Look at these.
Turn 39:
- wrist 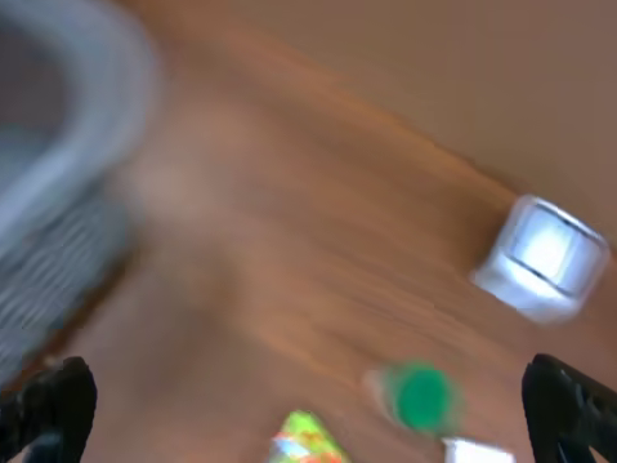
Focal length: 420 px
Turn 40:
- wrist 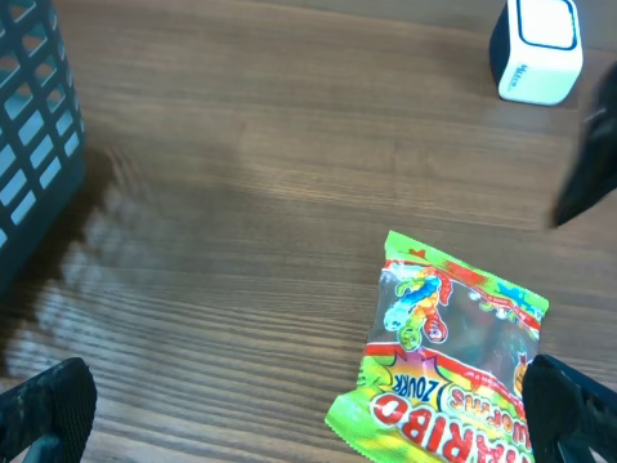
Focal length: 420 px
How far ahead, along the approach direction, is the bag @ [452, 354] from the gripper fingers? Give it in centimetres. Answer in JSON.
{"estimate_cm": 14.2}
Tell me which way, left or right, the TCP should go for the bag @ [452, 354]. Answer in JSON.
{"estimate": "right"}
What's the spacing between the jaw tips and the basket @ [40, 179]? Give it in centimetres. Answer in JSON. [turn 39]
{"estimate_cm": 18.7}
